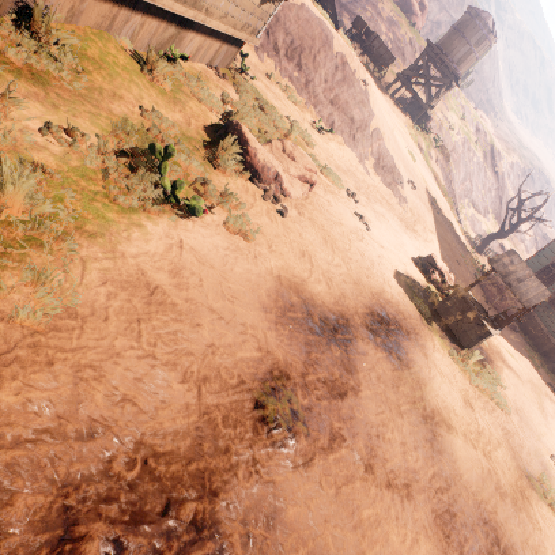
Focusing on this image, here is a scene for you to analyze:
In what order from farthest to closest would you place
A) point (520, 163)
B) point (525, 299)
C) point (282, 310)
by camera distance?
1. point (520, 163)
2. point (525, 299)
3. point (282, 310)

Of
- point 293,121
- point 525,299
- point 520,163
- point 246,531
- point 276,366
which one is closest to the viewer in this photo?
point 246,531

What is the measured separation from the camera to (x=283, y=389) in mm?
4434

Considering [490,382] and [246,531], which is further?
[490,382]

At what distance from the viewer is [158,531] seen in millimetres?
2593

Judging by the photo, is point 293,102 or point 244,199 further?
point 293,102

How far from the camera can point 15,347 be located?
2864 millimetres

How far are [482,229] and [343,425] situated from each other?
41.8m

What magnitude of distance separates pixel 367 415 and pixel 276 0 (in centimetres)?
1008

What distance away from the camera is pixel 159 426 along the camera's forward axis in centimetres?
313

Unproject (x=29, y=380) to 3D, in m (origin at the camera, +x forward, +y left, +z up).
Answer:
(2.77, 1.53, -0.66)

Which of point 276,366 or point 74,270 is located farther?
point 276,366

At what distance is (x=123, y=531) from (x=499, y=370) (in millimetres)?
12035

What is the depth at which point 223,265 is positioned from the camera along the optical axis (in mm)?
5346

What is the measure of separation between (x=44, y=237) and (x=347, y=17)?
40710 mm

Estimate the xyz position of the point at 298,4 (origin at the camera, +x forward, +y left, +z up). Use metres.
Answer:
(17.50, -0.88, 9.76)

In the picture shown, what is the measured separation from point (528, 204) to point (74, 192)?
70251 mm

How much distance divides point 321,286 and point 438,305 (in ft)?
18.2

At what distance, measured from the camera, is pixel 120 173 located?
5.04m

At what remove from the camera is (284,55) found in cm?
1683

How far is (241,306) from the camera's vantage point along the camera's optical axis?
4993 mm

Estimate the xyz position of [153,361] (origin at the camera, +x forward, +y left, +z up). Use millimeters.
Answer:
(3549, 995, -699)

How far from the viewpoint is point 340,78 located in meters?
17.5
